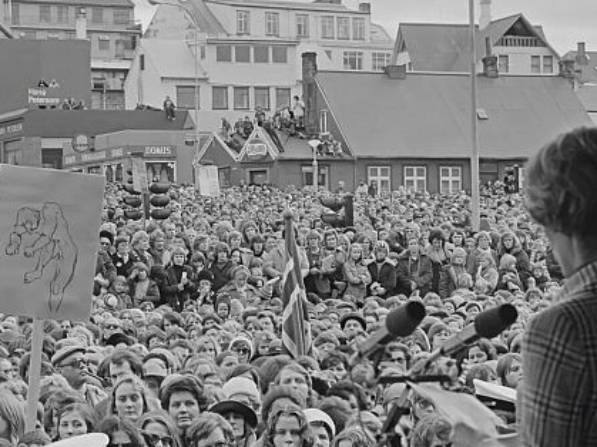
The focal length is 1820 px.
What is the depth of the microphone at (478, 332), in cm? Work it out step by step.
Edge pixels: (439, 351), (518, 311)
Actual size across the line of sight ≈ 18.6 cm
Apparent size = √((518 - 439)² + (351 - 311)²) = 89 px
Distance from the camera = focal length × actual size / apparent size = 1820 × 18.6 / 89 = 380.4 cm
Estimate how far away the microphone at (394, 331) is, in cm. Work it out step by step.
Edge pixels: (357, 350), (426, 309)
Actual size across the line of sight ≈ 17.4 cm
Apparent size = √((426 - 357)² + (350 - 309)²) = 80 px
Distance from the camera = focal length × actual size / apparent size = 1820 × 17.4 / 80 = 395.8 cm
